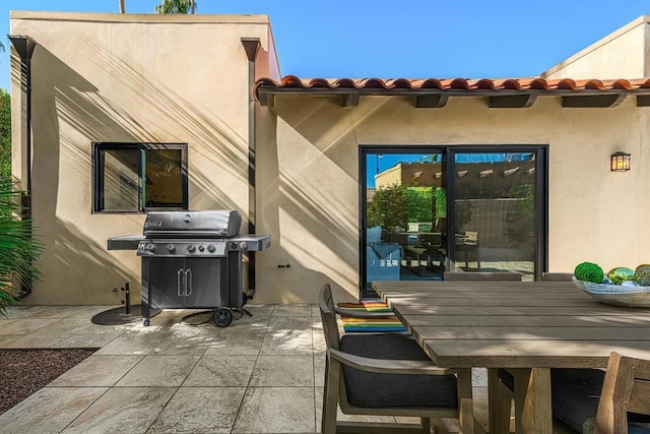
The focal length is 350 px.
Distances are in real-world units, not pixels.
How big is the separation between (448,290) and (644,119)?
4775 millimetres

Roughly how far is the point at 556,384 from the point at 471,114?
4.13 m

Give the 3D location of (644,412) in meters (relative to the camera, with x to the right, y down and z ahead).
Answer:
(0.93, 0.57, 1.03)

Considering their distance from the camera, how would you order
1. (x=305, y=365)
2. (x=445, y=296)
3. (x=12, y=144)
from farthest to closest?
(x=12, y=144), (x=305, y=365), (x=445, y=296)

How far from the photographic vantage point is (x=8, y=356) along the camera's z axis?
3.28m

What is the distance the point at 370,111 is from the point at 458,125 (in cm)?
126

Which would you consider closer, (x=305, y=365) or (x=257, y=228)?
(x=305, y=365)

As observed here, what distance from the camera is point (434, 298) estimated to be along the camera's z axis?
2111 millimetres

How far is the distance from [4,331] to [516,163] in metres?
6.68

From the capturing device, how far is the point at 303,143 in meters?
5.00

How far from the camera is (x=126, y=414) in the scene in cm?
230

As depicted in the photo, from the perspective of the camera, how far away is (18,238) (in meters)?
2.77

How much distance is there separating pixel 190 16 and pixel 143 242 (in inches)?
131

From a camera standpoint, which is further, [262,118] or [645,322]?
[262,118]

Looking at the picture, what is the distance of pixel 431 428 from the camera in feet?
7.07

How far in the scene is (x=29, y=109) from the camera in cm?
497

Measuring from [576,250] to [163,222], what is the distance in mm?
5460

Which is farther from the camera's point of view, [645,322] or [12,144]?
[12,144]

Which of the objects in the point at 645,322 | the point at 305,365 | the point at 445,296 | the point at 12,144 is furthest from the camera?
the point at 12,144

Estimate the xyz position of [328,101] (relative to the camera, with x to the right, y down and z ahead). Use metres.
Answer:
(0.05, -1.63, 4.98)

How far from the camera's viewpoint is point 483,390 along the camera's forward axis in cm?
264

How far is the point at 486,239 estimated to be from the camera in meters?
5.03

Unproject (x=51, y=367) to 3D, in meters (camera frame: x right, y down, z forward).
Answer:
(-2.35, 1.29, 3.03)
